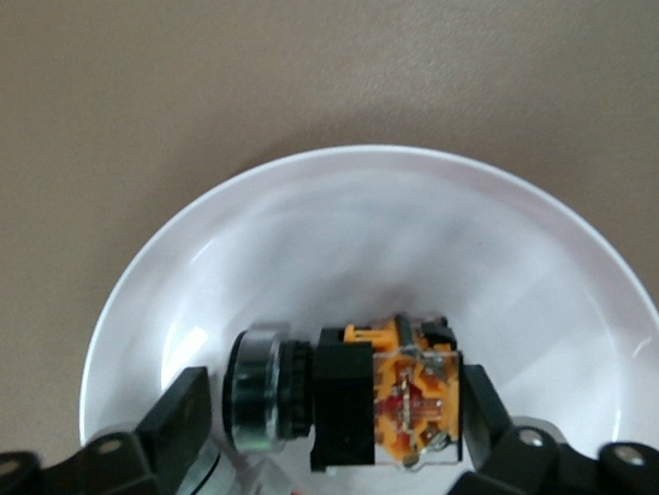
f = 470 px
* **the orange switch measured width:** 4 cm
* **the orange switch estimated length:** 7 cm
